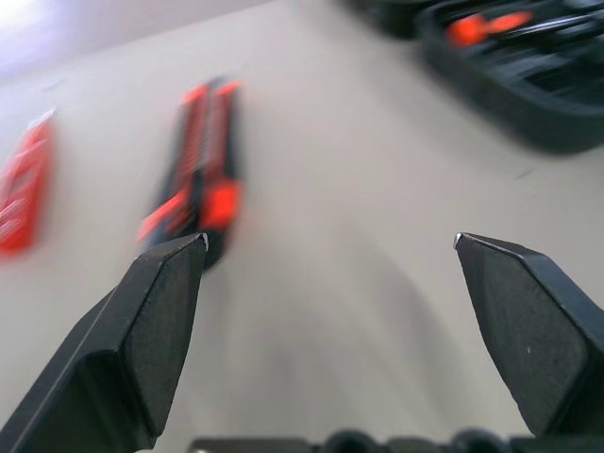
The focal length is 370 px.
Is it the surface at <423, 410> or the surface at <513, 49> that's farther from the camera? surface at <513, 49>
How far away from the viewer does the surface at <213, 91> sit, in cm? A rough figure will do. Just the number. 22
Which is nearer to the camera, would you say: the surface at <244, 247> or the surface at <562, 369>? surface at <562, 369>
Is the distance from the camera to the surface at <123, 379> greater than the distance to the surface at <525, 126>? No.
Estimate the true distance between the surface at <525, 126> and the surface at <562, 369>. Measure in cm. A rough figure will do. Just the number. 16
